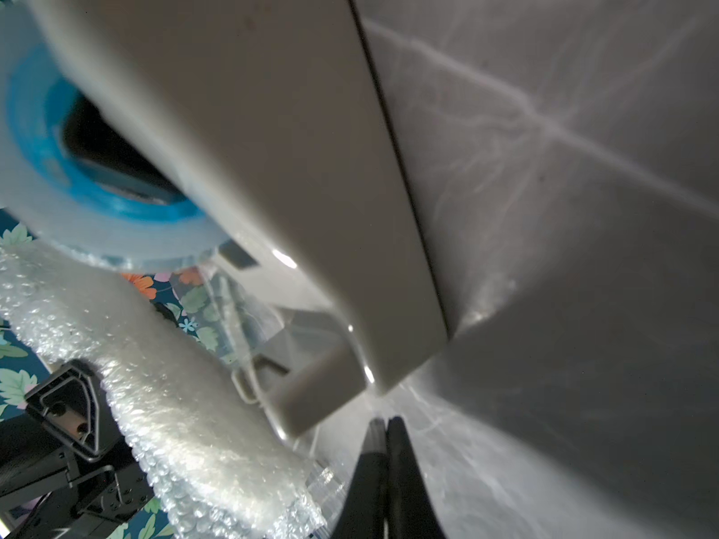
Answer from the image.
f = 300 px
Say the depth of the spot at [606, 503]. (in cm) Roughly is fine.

roughly 7 centimeters

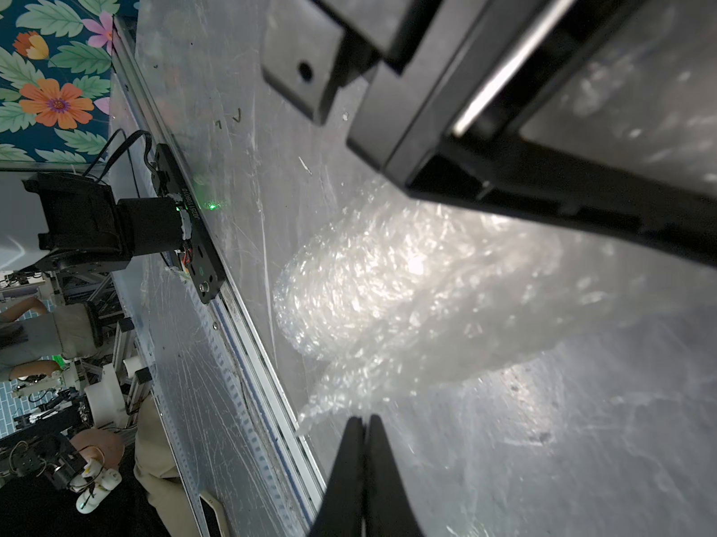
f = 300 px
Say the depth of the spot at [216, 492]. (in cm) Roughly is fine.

roughly 50 centimeters

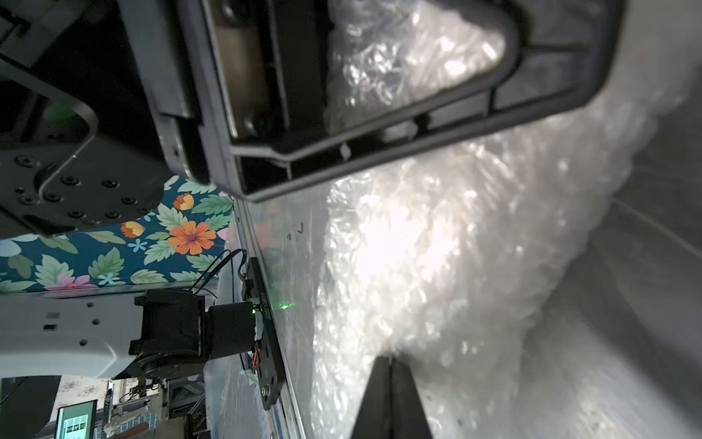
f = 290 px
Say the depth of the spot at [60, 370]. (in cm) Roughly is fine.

roughly 30 centimeters

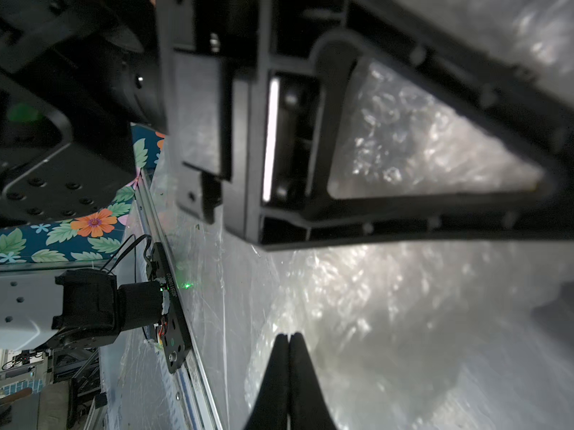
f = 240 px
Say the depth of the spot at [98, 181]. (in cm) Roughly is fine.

roughly 13 centimeters

